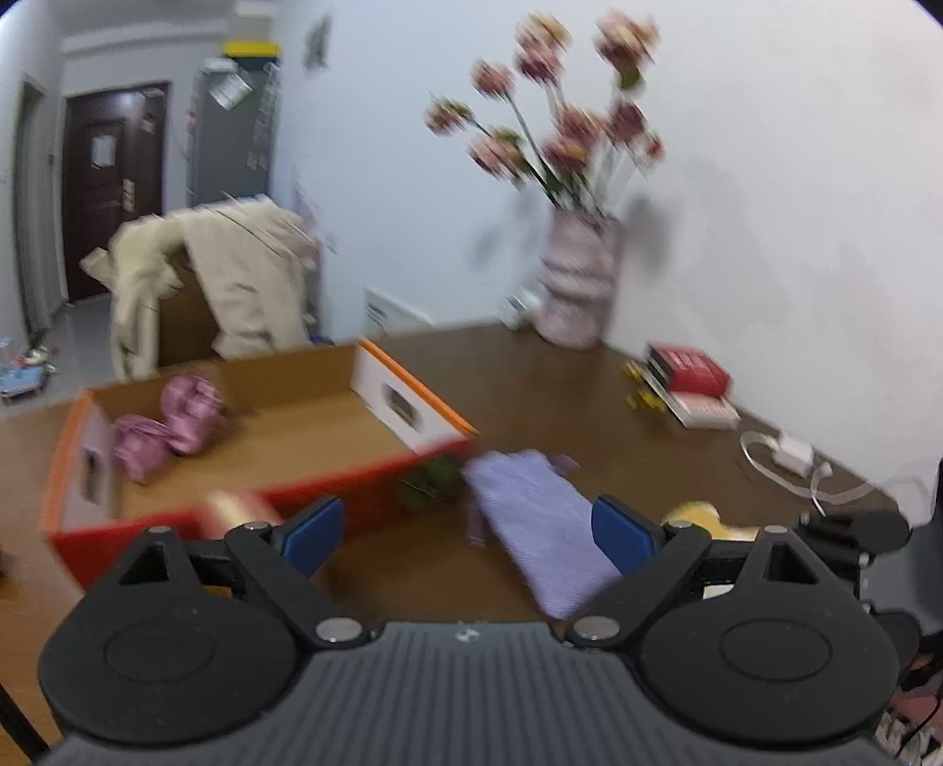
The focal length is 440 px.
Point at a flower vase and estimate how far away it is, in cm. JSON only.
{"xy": [581, 264], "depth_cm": 68.6}
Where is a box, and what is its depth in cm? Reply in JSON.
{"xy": [342, 421], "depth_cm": 46.7}
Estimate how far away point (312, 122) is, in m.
1.785
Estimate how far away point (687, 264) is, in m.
0.643
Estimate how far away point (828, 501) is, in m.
0.403
